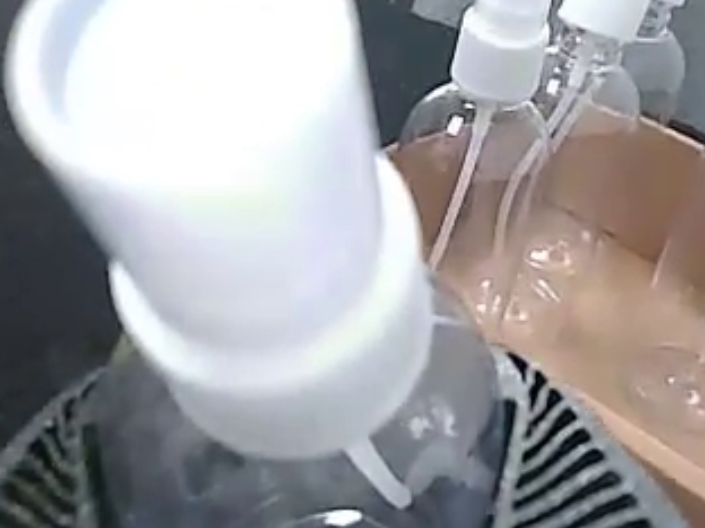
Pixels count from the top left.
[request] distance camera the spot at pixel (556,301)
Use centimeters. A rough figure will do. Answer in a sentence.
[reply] The depth of the spot at pixel (556,301) is 34 cm.
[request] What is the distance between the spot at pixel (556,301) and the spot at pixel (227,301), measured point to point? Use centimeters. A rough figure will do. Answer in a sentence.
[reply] In the real scene, the spot at pixel (556,301) and the spot at pixel (227,301) are separated by 28 cm, point to point.
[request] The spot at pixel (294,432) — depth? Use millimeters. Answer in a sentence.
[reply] The spot at pixel (294,432) is at a depth of 94 mm.
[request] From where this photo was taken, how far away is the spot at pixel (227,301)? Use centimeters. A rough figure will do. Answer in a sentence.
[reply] The depth of the spot at pixel (227,301) is 8 cm.
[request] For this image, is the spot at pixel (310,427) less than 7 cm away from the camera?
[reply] No
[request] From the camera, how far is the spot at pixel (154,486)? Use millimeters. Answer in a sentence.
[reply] Relative to the camera, the spot at pixel (154,486) sits at a depth of 106 mm.
